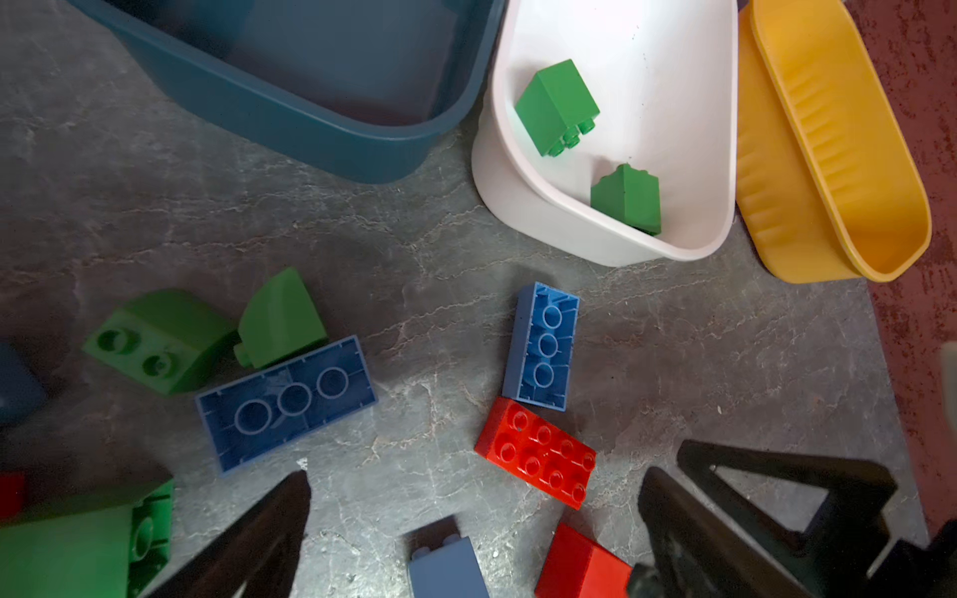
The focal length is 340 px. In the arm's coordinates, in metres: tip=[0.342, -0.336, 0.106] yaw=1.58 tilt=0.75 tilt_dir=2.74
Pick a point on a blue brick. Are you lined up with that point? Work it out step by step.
Blue brick: at (294, 397)
Going straight down, the gripper lands at: (408, 435)
Gap right in the picture ~ -0.055 m
Gap up in the picture ~ 0.021 m
Picture right, in the arm's axes = (cos(yaw), sin(yaw)) = (cos(1.58), sin(1.58)) = (-0.009, 1.000)
Picture up, in the arm's axes = (-sin(yaw), cos(yaw)) = (-1.000, -0.009)
Move = gap right * picture right + gap up * picture up = -0.055 * (-0.009, 1.000) + 0.021 * (-1.000, -0.009) = (-0.021, -0.055) m
New position = tip + move = (0.342, -0.336) + (-0.021, -0.055) = (0.321, -0.391) m
Distance to move = sqrt((-0.021)**2 + (-0.055)**2) = 0.059 m
Lined up (within 0.02 m)? 0.059 >= 0.02, so no
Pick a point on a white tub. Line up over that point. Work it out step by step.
White tub: at (653, 53)
Going straight down, the gripper lands at: (408, 435)
Gap right in the picture ~ 0.199 m
Gap up in the picture ~ 0.284 m
Picture right, in the arm's axes = (cos(yaw), sin(yaw)) = (cos(1.58), sin(1.58)) = (-0.009, 1.000)
Picture up, in the arm's axes = (-sin(yaw), cos(yaw)) = (-1.000, -0.009)
Move = gap right * picture right + gap up * picture up = 0.199 * (-0.009, 1.000) + 0.284 * (-1.000, -0.009) = (-0.286, 0.196) m
New position = tip + move = (0.342, -0.336) + (-0.286, 0.196) = (0.056, -0.140) m
Distance to move = sqrt((-0.286)**2 + 0.196**2) = 0.347 m
Already lined up (within 0.02 m)? 0.347 >= 0.02, so no
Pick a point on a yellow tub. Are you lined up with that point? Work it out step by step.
Yellow tub: at (819, 185)
Going straight down, the gripper lands at: (408, 435)
Gap right in the picture ~ 0.282 m
Gap up in the picture ~ 0.154 m
Picture right, in the arm's axes = (cos(yaw), sin(yaw)) = (cos(1.58), sin(1.58)) = (-0.009, 1.000)
Picture up, in the arm's axes = (-sin(yaw), cos(yaw)) = (-1.000, -0.009)
Move = gap right * picture right + gap up * picture up = 0.282 * (-0.009, 1.000) + 0.154 * (-1.000, -0.009) = (-0.157, 0.281) m
New position = tip + move = (0.342, -0.336) + (-0.157, 0.281) = (0.185, -0.055) m
Distance to move = sqrt((-0.157)**2 + 0.281**2) = 0.322 m
Lined up (within 0.02 m)? 0.322 >= 0.02, so no
